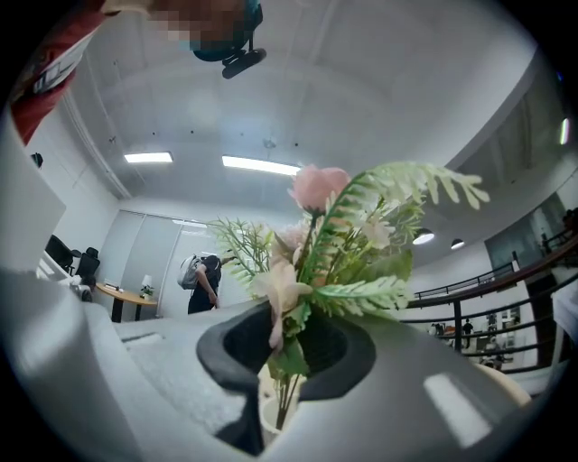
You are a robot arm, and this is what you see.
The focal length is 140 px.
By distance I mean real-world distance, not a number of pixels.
Point x=233, y=190 and point x=210, y=151 sit about 1.03 m from each other.
The distance from the camera to point x=210, y=151 is 2.45 m.
As the crow flies, point x=223, y=132 to point x=213, y=138 is 0.27 m.
The distance separating point x=169, y=217 and point x=372, y=114 is roughly 4.57 m.
From the lens, point x=233, y=190 is about 3.07 m away.
The scene depth at point x=185, y=148 is 2.33 m.
